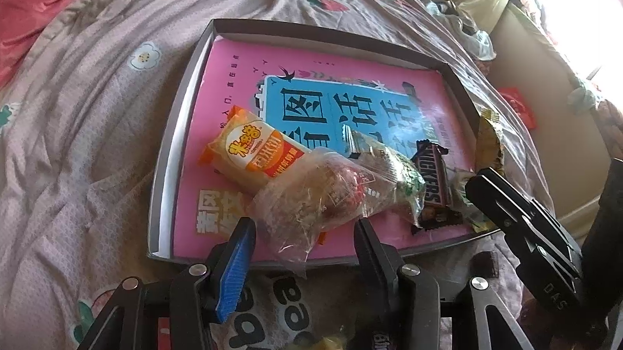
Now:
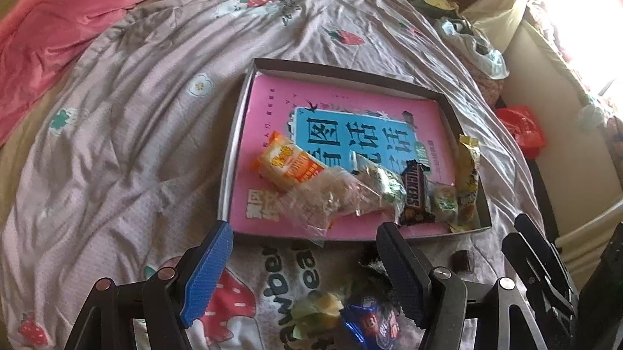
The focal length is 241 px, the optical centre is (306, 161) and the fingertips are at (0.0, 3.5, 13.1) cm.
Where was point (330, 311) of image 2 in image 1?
out of view
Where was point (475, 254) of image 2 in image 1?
[498, 253]
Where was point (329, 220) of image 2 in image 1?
[316, 228]
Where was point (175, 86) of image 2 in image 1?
[116, 60]
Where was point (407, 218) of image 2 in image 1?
[424, 219]
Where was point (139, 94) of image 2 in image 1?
[75, 75]
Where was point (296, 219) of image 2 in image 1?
[268, 231]
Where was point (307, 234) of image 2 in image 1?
[286, 252]
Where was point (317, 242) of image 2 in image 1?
[299, 262]
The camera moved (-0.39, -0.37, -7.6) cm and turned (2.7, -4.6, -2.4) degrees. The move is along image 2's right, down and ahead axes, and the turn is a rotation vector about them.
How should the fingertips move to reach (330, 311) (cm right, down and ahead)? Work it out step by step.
Same point in image 1: out of view, so can't triangulate
Depth ≈ 16.5 cm
Right of the camera ≈ 1.9 cm
Down from the camera ≈ 12.0 cm
From the fingertips = (right, down, depth) − fingertips = (1.9, 12.0, 16.5) − (0.0, 3.5, 13.1) = (1.9, 8.5, 3.4) cm
Would the fingertips close on that exact spot? no
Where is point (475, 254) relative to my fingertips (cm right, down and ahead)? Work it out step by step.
Same point in image 1: (498, 253)
Lens distortion: too large to triangulate
Depth ≈ 24.3 cm
Right of the camera ≈ 22.3 cm
Down from the camera ≈ 12.3 cm
From the fingertips = (right, down, depth) − fingertips = (22.3, 12.3, 24.3) − (0.0, 3.5, 13.1) = (22.3, 8.8, 11.2) cm
Would the fingertips close on that exact spot? no
